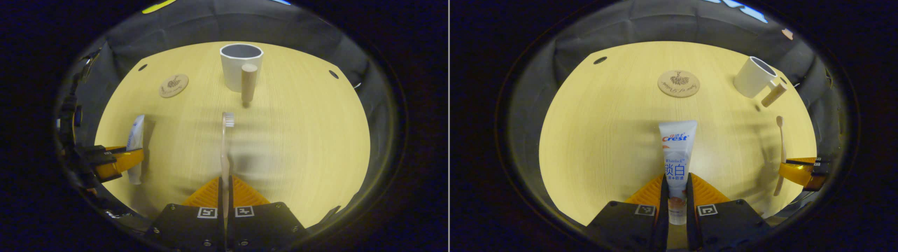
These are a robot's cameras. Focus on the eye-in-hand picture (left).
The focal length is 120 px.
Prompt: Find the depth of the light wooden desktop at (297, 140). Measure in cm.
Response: 18.5 cm

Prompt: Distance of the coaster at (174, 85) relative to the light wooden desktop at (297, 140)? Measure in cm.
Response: 33.1 cm

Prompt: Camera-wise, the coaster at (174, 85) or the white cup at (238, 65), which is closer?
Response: The white cup

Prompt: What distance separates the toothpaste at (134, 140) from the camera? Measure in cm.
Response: 16.2 cm

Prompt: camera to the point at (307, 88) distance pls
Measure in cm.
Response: 22.2 cm

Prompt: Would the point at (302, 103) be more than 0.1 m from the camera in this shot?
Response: Yes

